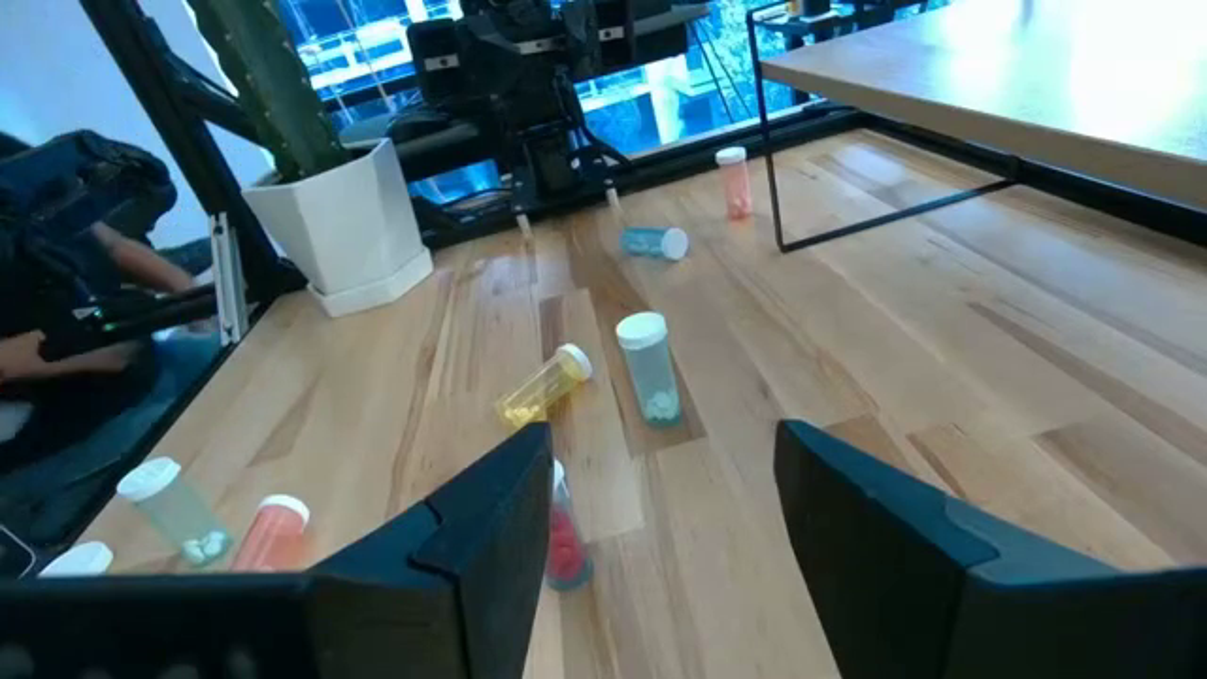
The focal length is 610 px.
Cutting a strip off one side of this photo to lose the white planter but keep the pink bottle at (x=730, y=157), which side should I cut, right or left? Answer in JSON. Answer: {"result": "left"}
Would cropping away the left half of the photo leave the white planter in it? Answer in JSON. Answer: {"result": "no"}
Imagine looking back at the camera from the far side of the scene. Would the white cap at (x=157, y=472) be on your left or right compared to the pink bottle at (x=730, y=157)? Answer in JSON. Answer: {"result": "right"}
Would the white cap at (x=157, y=472) survive a crop that discards the right half of the image? Answer in JSON. Answer: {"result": "yes"}
A helper must lay a rope straight from the camera to one object. Which requires the longest rope, the white cap at (x=157, y=472) or the white planter? Answer in JSON. Answer: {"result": "the white planter"}
In a Cartesian frame with y pointing up over the image, would subtracting the y of the white cap at (x=157, y=472) from the y of the pink bottle at (x=730, y=157) give a negative or positive number? Answer in JSON. Answer: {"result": "positive"}
